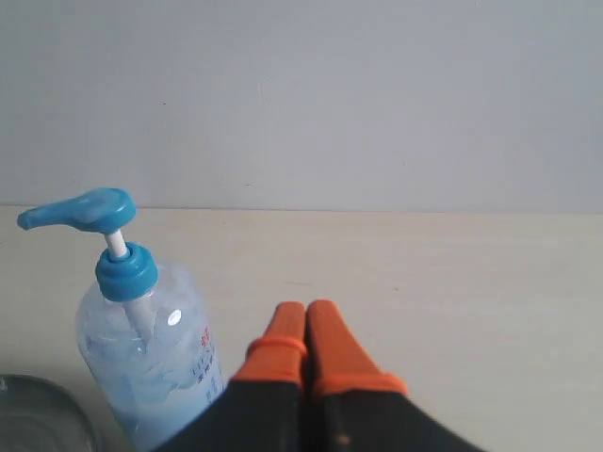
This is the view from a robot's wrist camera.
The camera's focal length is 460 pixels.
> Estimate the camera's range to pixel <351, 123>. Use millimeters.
579
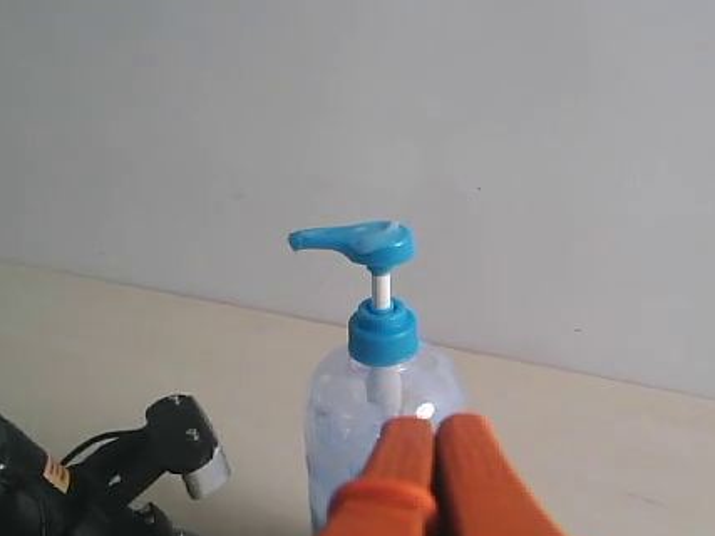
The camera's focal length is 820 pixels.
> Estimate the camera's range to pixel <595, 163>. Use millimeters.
635
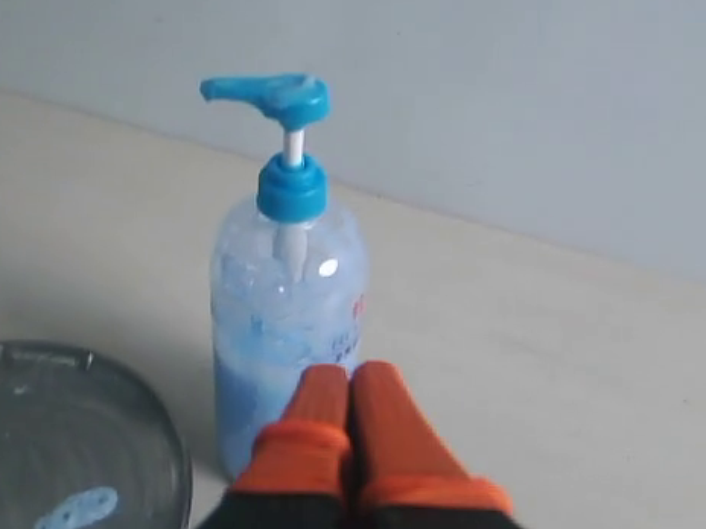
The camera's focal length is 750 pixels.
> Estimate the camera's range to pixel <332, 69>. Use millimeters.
671
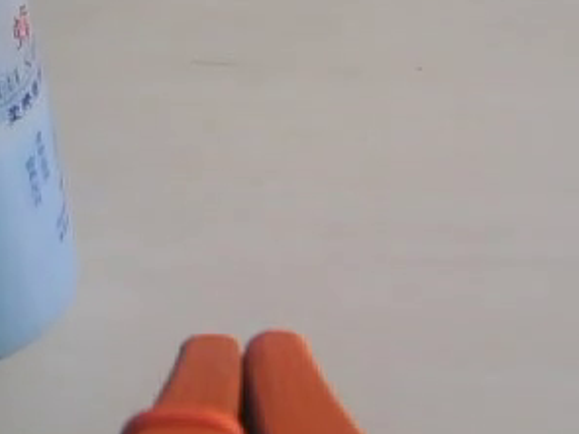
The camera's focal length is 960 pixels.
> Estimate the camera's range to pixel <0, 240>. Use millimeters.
366
